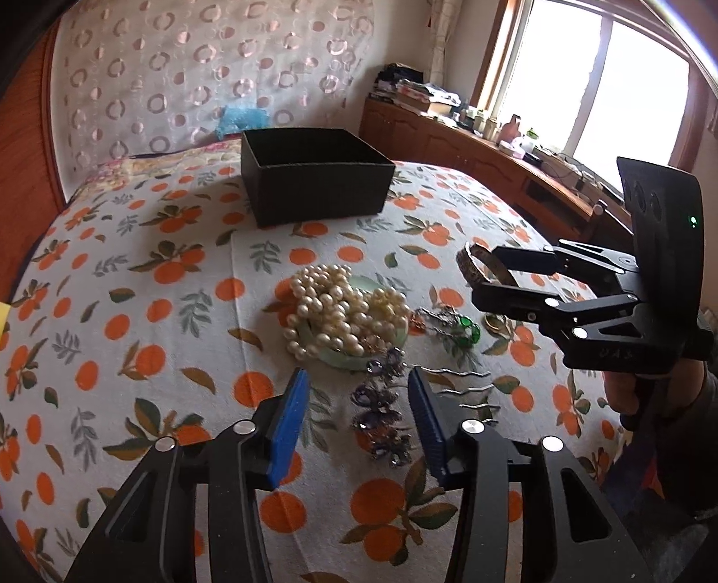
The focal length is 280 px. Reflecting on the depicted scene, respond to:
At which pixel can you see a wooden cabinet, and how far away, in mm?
(494, 164), 1199 mm

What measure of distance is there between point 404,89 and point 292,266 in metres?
1.95

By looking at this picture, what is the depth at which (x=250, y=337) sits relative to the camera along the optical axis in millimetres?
151

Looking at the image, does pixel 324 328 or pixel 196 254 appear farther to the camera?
pixel 196 254

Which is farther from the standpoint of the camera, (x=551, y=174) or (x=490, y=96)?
(x=490, y=96)

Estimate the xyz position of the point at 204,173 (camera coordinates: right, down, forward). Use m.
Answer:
(-0.191, -0.148, 0.283)

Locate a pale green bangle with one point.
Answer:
(345, 359)

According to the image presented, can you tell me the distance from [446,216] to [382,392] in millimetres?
248

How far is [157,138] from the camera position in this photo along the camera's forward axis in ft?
4.33

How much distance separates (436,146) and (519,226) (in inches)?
54.97

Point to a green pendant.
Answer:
(467,323)

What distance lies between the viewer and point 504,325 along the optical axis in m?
0.20

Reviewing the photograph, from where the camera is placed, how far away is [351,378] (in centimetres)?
14.8

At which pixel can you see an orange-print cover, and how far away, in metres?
(134, 313), 0.140 metres

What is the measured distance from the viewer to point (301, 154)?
0.994ft

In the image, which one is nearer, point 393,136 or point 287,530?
point 287,530

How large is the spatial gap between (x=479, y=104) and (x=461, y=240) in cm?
193.2

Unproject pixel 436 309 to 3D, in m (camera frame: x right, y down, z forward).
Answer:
(0.058, 0.013, 0.200)

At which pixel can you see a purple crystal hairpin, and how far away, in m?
(381, 412), 0.126 m

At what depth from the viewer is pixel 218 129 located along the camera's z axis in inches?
59.77

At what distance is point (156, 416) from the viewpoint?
0.10 m

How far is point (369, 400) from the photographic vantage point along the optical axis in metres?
0.13
